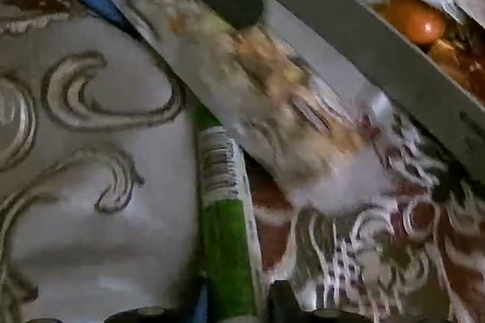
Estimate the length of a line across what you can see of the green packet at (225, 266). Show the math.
True size: about 1.6 cm
Endpoints: (202, 269), (260, 262)
Size in pixels = sqrt((260 - 202)^2 + (269 - 262)^2) = 58 px
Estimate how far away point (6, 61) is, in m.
0.186
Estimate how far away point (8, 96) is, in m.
0.179
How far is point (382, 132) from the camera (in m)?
0.221
